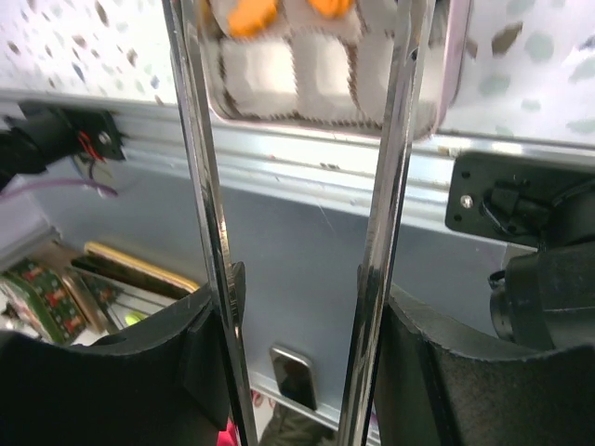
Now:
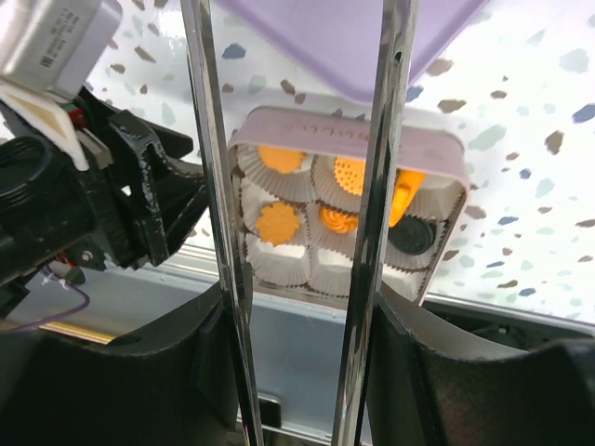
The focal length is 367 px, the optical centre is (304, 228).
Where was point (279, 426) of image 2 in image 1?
[314, 409]
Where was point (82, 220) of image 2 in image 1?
moved
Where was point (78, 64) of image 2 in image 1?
out of view
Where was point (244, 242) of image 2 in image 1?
[219, 55]
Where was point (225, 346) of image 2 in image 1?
on the gripper
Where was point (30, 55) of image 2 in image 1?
out of view
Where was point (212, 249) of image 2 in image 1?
[209, 107]
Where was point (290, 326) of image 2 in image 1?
[304, 228]
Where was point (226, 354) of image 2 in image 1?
on the gripper
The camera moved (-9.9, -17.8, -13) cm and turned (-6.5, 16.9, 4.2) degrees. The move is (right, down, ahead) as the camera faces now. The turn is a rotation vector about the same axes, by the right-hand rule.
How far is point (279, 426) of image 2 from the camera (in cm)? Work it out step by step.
Match in image 1: (314, 409)
Lens distortion: small
With the camera's turn undone = (314, 409) rotated by (6.5, -16.9, -4.2) degrees = (217, 367)
Disparity in x = 217 - 279 = -62 px
Pixels from centre = 217 - 304 = -87 px
Depth = (focal length * move right - pixels from centre * move ahead) / disparity = (367 * (-9.9) - (-87) * (-13)) / (-62) = (-3633.3 - 1131) / (-62) = -4764.3 / (-62) = 76.8 cm
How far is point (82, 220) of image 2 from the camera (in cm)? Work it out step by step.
Match in image 1: it moved, so can't triangulate
Estimated depth ~ 17.8 cm
